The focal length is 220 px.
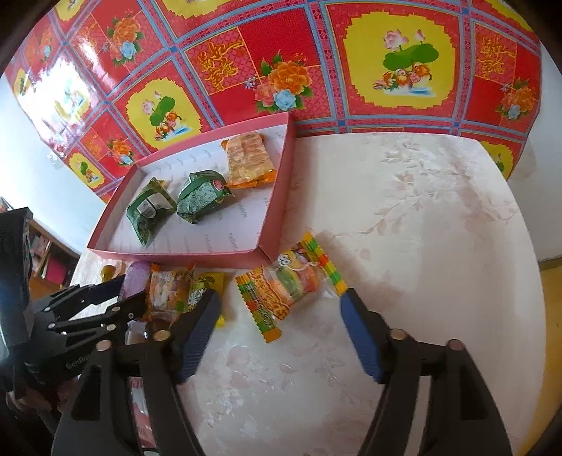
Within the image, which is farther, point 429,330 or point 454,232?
point 454,232

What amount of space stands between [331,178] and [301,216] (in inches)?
1.86

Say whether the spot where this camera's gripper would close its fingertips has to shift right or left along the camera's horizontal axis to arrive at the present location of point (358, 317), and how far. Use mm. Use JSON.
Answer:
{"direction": "right", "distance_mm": 32}

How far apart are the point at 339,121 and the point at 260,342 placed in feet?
0.749

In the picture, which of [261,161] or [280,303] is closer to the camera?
[280,303]

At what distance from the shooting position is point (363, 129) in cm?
21.4

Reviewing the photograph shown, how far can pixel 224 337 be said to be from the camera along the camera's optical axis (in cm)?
13.7

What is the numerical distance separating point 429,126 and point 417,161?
75 millimetres

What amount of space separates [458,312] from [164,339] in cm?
15.6

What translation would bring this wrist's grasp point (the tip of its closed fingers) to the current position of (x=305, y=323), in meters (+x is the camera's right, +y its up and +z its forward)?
(0.014, -0.020, -0.001)

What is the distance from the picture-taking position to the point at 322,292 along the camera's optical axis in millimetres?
136

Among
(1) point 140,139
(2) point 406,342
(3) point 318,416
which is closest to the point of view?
(2) point 406,342

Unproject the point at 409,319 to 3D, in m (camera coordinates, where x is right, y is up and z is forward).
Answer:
(0.077, -0.052, 0.107)

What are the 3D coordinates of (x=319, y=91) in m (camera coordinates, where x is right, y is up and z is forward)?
(0.039, 0.148, 0.184)

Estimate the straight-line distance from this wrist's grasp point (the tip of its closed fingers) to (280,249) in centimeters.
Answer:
4.1

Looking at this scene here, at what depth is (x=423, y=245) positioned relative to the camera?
0.126 metres

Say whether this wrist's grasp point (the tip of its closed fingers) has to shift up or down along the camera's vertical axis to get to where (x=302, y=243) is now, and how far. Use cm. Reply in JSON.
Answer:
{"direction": "up", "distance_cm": 3.1}

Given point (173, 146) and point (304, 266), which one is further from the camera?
point (173, 146)

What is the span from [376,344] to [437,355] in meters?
0.026

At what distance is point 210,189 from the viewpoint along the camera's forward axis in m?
0.183

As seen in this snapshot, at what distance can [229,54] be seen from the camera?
0.511 ft

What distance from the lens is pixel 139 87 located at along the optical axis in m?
0.180

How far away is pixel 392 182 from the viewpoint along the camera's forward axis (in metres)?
0.161

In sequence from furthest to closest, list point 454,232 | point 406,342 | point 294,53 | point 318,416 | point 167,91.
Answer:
point 167,91 > point 294,53 > point 454,232 > point 318,416 > point 406,342

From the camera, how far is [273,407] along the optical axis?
10.1cm

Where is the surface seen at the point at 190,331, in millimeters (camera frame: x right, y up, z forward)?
(-34, -36, 70)

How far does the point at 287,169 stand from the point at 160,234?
153 mm
